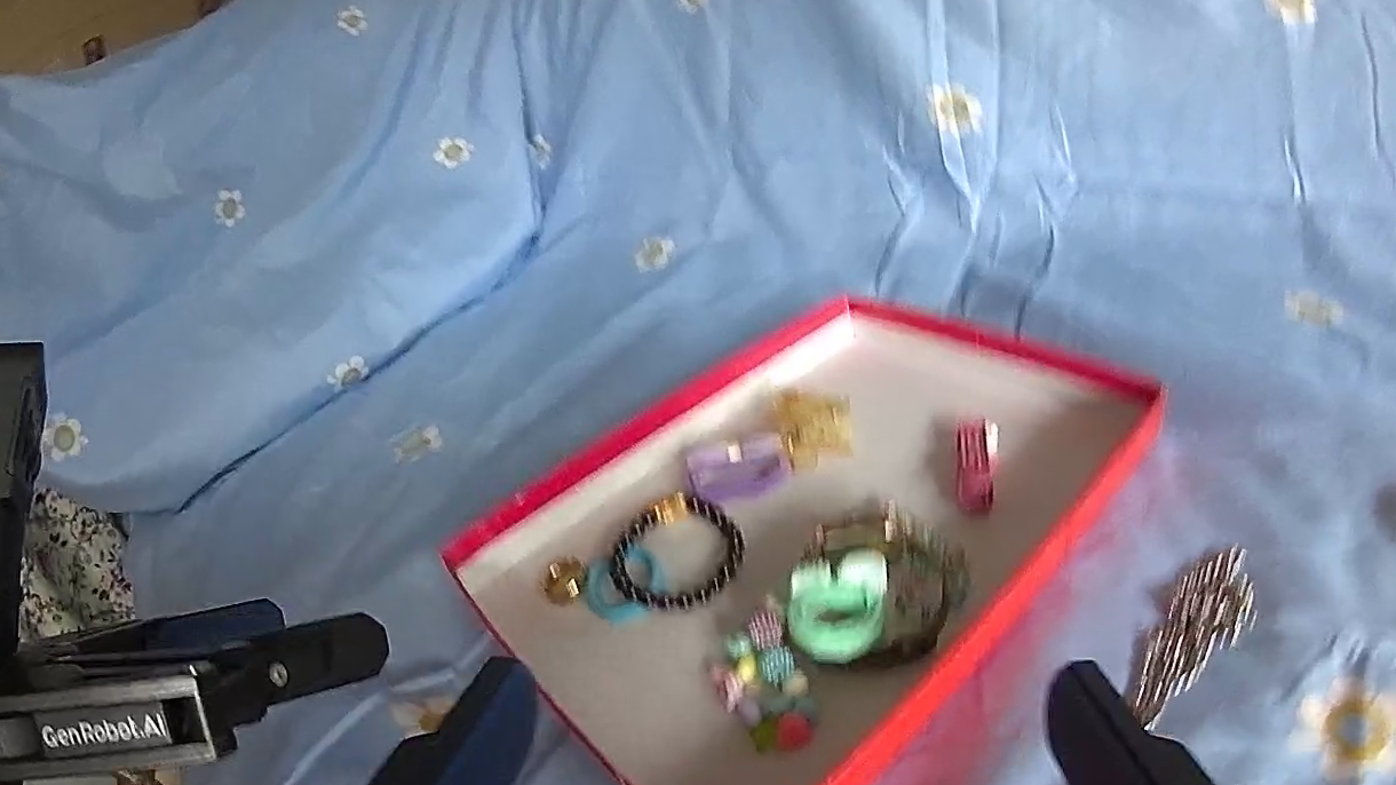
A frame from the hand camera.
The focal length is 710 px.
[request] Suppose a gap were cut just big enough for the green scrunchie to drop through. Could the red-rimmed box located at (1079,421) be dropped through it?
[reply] no
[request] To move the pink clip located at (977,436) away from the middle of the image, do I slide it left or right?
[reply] right
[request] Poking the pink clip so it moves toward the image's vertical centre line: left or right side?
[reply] right
